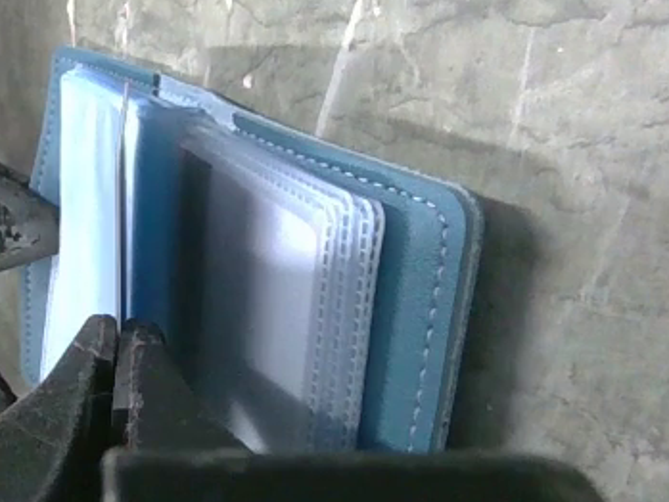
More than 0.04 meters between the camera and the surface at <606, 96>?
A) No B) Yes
B
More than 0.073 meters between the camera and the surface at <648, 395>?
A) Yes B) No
A
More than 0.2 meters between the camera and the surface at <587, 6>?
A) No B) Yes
A
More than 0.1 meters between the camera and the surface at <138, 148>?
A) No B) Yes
B
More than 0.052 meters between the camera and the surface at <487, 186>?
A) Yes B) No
A
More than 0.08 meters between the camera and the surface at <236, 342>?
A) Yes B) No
A
